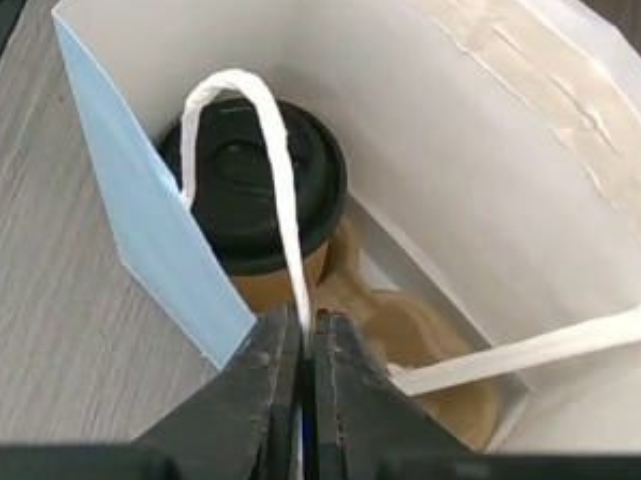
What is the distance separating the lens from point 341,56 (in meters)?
0.35

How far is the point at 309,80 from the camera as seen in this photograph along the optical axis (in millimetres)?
383

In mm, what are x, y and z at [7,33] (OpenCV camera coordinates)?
(-192, -127, 511)

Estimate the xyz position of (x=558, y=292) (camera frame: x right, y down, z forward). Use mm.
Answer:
(102, 23, 361)

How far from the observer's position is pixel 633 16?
0.58 metres

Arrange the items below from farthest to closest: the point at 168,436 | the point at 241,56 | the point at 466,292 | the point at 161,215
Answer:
the point at 466,292, the point at 241,56, the point at 161,215, the point at 168,436

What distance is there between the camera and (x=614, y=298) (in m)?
0.33

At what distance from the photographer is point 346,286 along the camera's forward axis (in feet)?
1.50

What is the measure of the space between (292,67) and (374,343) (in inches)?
6.50

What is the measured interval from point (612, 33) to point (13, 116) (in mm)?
363

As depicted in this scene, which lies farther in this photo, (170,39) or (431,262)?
(431,262)

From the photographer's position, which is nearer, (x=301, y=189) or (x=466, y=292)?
(x=301, y=189)

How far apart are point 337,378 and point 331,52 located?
270mm

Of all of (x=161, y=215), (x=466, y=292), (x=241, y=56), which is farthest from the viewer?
(x=466, y=292)

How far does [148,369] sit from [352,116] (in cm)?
19.0

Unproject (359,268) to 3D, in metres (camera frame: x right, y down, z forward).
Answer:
(0.022, 0.016, 0.475)

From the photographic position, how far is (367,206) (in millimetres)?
449

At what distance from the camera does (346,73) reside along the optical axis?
36.2 centimetres

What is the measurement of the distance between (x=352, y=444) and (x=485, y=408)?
0.39 m

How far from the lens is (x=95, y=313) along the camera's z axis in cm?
47.5

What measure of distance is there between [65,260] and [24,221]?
33 mm

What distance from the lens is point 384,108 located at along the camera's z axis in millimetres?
365

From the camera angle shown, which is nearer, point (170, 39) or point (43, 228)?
point (170, 39)
